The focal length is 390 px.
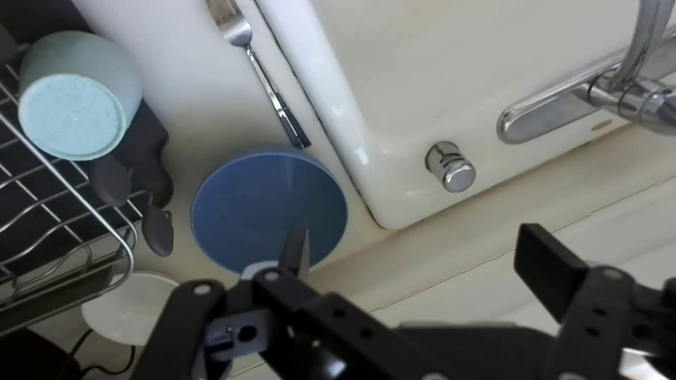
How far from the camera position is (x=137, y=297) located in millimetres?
513

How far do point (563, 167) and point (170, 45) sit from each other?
1.619ft

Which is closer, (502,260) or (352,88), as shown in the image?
(352,88)

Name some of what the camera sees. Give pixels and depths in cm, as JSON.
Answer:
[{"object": "dish rack", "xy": [69, 184], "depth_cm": 33.7}, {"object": "round blue bowl", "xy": [264, 202], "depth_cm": 47.2}]

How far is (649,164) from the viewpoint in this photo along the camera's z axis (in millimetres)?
516

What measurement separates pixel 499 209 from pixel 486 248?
5.8 cm

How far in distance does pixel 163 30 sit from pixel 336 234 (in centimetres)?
26.9

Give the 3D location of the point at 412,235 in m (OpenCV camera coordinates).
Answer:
(0.100, 0.060, 0.538)

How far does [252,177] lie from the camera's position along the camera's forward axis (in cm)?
44.3

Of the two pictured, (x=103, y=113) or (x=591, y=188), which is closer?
(x=103, y=113)

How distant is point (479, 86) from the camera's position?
0.444 meters

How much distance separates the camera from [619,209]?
1.630 ft

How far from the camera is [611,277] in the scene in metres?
0.114

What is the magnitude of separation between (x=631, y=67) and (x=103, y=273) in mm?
553

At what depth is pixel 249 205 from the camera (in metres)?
0.466

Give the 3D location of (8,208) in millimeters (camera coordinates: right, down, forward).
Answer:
(-316, 16, 370)

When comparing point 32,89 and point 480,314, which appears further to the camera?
point 480,314

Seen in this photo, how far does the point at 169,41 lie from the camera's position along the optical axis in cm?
36.2
